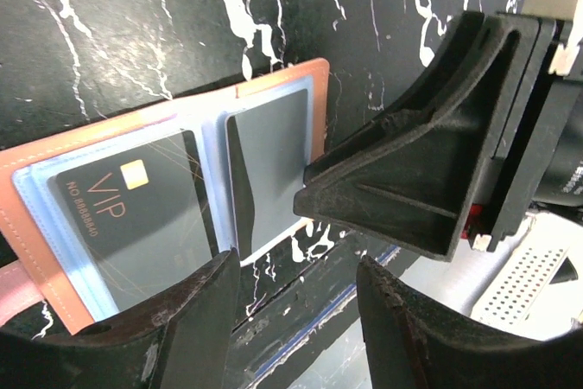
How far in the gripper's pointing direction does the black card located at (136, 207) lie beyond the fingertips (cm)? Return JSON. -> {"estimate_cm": 1.8}
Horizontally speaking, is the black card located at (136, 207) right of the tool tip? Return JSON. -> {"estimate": false}
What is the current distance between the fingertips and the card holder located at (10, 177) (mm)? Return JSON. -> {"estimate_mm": 102}
